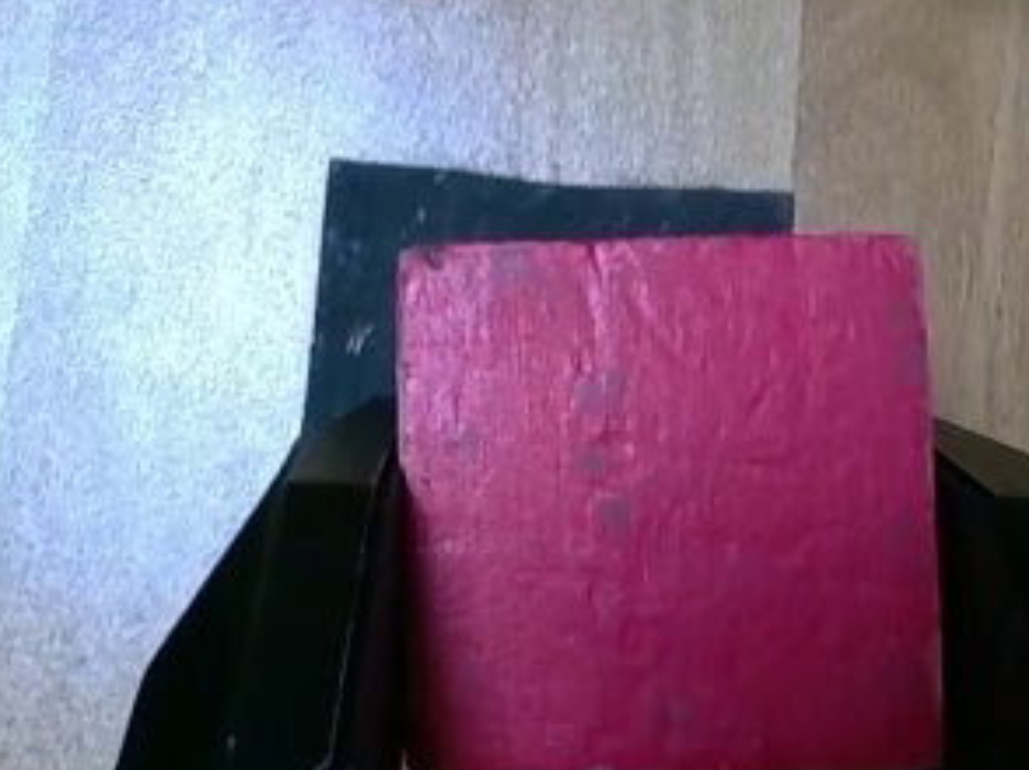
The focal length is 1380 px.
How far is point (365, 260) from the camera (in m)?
0.150
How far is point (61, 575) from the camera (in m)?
0.145
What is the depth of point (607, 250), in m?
0.110
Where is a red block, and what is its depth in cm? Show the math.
Pixel: (666, 439)
Edges: (412, 514), (934, 502)
Span in pixels = sqrt((934 - 412)^2 + (514 - 502)^2) = 522 px
True span ≈ 4.1 cm
Depth = focal length * true span / span in pixels = 1380 * 4.1 / 522 = 10.8 cm
